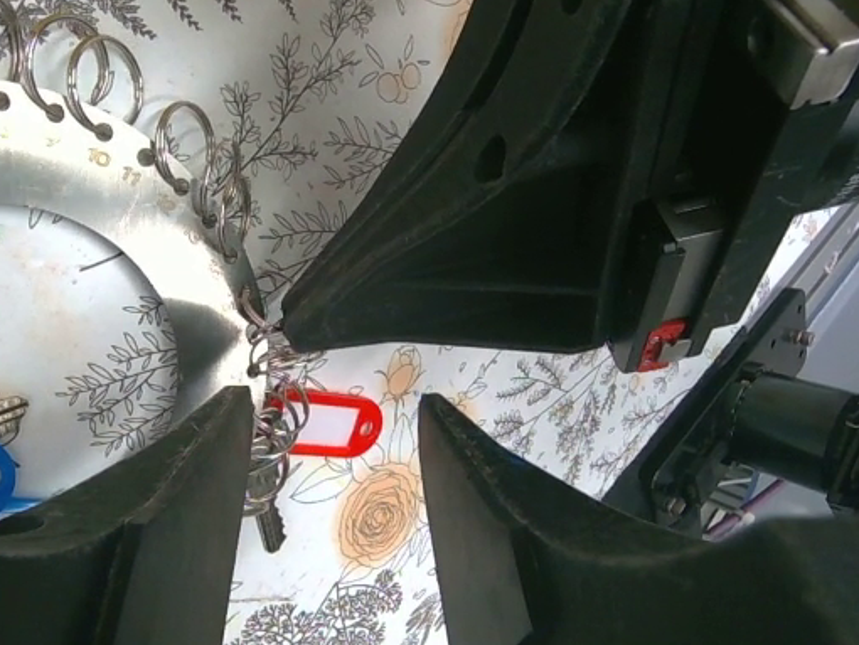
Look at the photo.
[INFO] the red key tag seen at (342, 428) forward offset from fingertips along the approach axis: 3.7 centimetres.
